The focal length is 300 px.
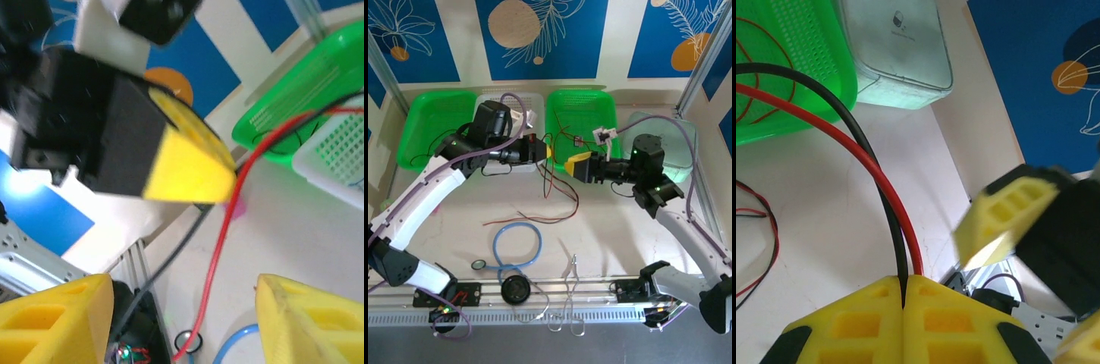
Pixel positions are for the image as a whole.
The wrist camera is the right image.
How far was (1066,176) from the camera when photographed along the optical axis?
7.37 inches

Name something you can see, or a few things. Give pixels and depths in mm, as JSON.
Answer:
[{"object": "tabletop", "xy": [808, 227], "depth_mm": 404}]

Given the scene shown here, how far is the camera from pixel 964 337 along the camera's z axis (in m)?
0.060

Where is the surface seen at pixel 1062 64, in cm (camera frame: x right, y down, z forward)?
(27.3, -22.4, 57.8)

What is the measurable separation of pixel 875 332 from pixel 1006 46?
2.164ft

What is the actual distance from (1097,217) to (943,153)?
1.699 ft

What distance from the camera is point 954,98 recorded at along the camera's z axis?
28.50 inches

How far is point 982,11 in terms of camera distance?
0.619 m

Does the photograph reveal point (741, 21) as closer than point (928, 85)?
Yes

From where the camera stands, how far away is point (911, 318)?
2.61 inches

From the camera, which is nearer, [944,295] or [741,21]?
[944,295]

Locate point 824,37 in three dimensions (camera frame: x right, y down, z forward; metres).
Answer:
(-0.123, -0.192, 0.386)

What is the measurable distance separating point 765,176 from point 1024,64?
0.530 metres

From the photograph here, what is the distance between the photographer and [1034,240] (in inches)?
7.54

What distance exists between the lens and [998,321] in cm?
6.6

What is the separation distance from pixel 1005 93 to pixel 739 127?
54.2 cm

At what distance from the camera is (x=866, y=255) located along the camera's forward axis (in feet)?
1.532

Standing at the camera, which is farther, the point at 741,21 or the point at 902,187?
the point at 902,187
